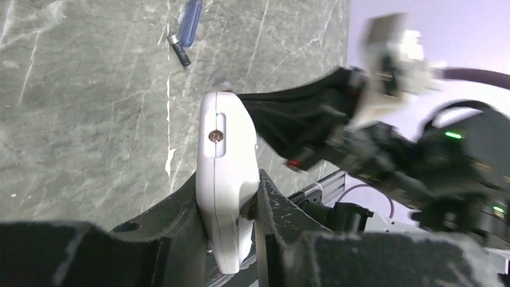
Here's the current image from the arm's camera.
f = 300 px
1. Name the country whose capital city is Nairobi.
Nairobi is the capital of Kenya.
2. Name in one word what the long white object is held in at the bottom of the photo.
Gripper
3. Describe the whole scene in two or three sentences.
A long, smooth white object with a small round hole near one end is held between dark gripper fingers above a grey, streaky surface. A blue item and a short black stick-like item lie near the top. On the right, blurry black and white equipment stands in front of a pale purple background.
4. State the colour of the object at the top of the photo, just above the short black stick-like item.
It is blue.
5. Grasp planning: width of the item at pixel x=226, y=170? [centimeters] Answer in a sentence.
The span of the item at pixel x=226, y=170 from edge to edge is 2 cm.
